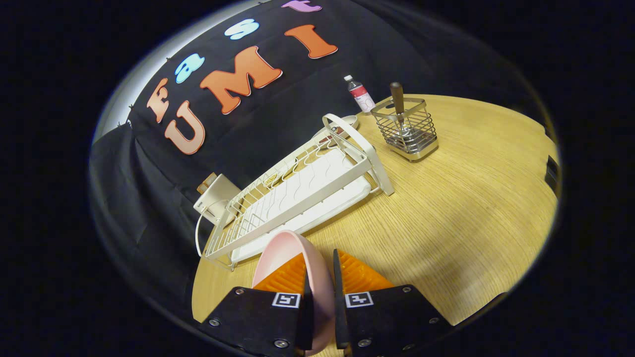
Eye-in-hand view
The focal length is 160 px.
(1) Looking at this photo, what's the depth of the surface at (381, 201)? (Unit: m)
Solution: Maybe 0.215 m.
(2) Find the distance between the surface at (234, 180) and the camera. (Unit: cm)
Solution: Its depth is about 81.5 cm.
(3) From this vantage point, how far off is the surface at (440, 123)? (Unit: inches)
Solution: Close to 11.0 in.
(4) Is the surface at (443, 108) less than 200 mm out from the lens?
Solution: No.
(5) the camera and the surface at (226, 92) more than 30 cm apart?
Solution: Yes.
